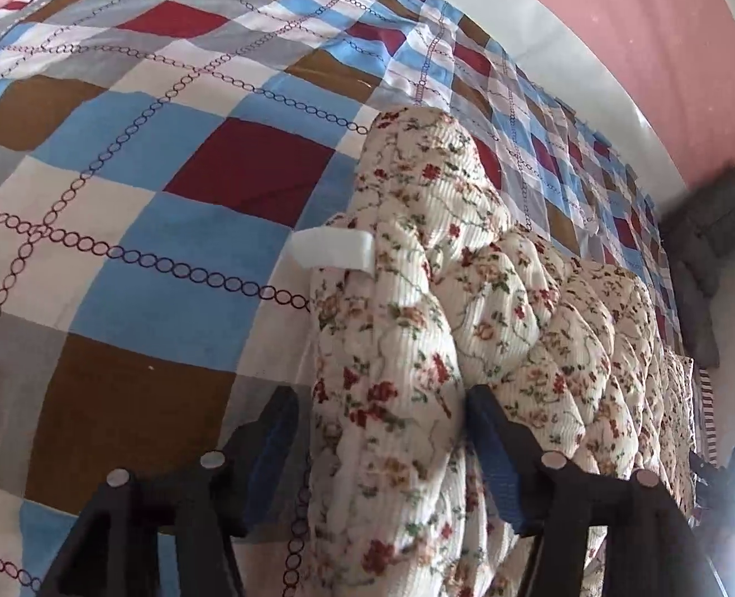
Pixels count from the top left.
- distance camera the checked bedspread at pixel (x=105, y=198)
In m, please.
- approximately 0.123 metres
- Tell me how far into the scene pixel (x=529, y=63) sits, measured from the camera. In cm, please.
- approximately 58.3 centimetres
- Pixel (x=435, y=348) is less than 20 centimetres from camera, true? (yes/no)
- yes
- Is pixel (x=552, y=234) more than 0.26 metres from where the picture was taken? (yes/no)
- yes
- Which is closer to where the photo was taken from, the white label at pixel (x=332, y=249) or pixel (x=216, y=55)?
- the white label at pixel (x=332, y=249)
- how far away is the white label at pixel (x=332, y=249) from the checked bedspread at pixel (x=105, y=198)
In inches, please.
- approximately 4.7 inches
